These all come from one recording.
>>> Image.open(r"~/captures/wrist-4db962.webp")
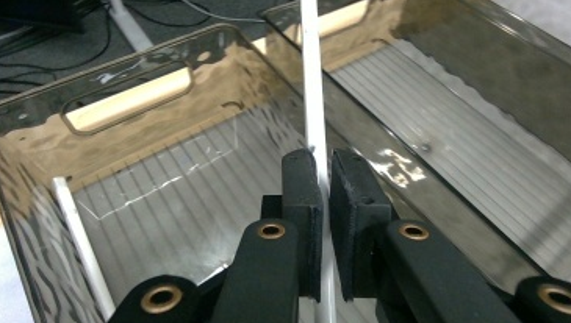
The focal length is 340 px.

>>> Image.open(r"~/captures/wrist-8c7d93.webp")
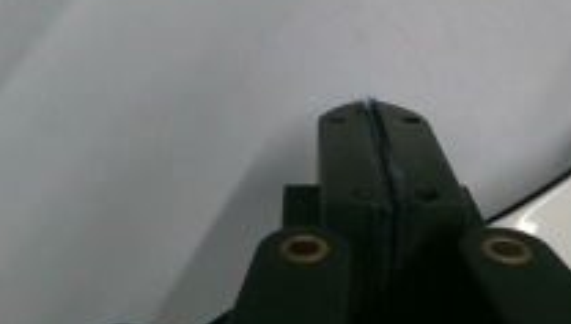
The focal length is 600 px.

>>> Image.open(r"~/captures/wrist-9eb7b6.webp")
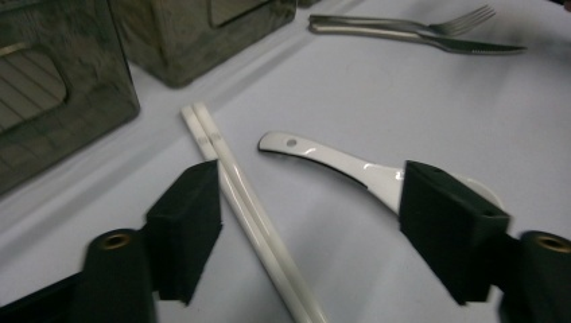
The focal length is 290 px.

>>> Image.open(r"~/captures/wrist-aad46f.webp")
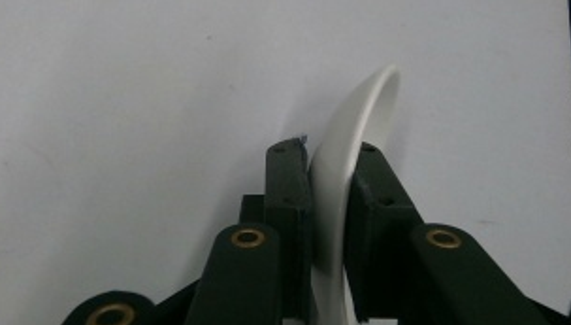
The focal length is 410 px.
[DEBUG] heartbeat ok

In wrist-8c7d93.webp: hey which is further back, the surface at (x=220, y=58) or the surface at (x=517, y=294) the surface at (x=220, y=58)
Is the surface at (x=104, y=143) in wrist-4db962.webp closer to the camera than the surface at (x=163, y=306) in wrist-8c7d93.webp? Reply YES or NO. NO
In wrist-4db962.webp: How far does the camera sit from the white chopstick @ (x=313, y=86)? ~0.119 meters
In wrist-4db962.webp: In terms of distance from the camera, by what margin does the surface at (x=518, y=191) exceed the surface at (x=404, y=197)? ~0.091 meters
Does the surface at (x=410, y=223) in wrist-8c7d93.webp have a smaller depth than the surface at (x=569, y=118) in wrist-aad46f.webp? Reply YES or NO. YES
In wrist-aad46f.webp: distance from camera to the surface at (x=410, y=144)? ~0.134 meters
